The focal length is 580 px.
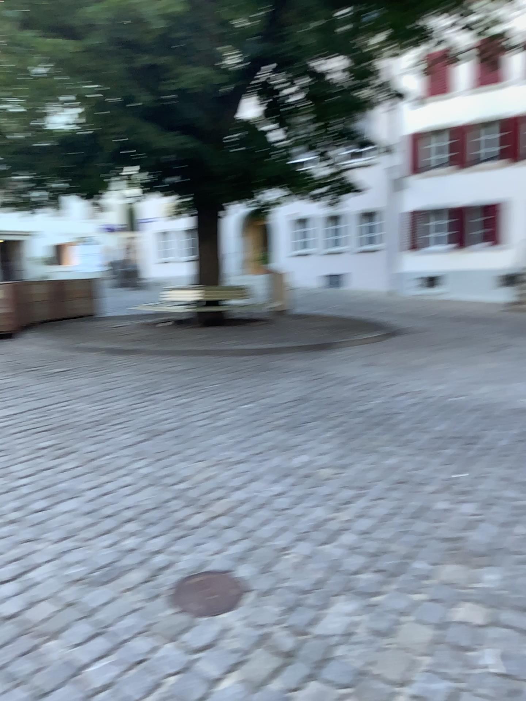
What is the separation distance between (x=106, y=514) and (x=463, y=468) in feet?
6.99

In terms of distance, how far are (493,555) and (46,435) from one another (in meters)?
3.22

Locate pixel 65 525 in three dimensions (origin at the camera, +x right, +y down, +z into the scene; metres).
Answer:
(-0.98, 0.92, 2.91)

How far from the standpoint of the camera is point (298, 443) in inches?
163

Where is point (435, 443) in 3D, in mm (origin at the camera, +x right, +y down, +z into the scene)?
(1225, 711, 4090)

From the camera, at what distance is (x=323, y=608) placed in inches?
86.7

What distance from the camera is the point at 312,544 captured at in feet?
8.77

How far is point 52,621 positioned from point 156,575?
45 centimetres

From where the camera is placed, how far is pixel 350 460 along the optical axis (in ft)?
12.4

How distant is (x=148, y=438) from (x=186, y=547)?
1.70 metres

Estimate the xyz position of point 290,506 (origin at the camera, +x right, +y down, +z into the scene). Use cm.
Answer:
(15, 87, 309)

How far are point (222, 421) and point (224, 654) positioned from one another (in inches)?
109

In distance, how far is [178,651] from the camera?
1.95 meters

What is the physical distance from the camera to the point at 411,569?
2441 mm

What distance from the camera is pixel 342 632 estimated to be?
206cm

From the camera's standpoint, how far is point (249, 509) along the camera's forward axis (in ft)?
10.1

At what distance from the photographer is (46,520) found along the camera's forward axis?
9.74 feet
